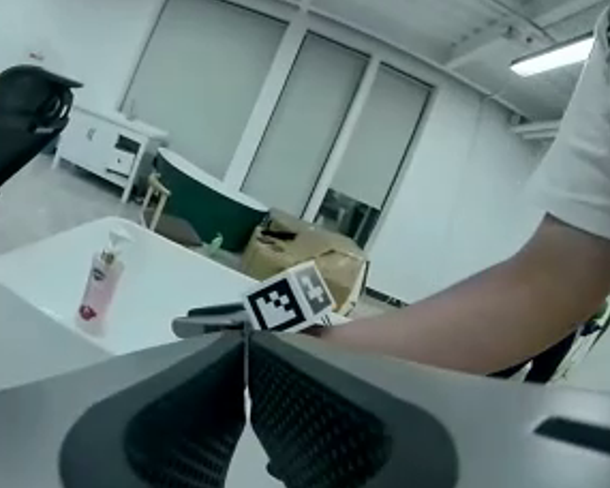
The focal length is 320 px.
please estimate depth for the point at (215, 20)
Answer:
Maybe 297.9 centimetres.
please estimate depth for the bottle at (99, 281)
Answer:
Maybe 57.0 centimetres.
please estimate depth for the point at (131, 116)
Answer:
Maybe 315.8 centimetres.
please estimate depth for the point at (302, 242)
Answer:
Maybe 258.4 centimetres.
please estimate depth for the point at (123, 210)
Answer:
Maybe 267.0 centimetres.
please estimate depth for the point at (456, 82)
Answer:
Maybe 332.8 centimetres.
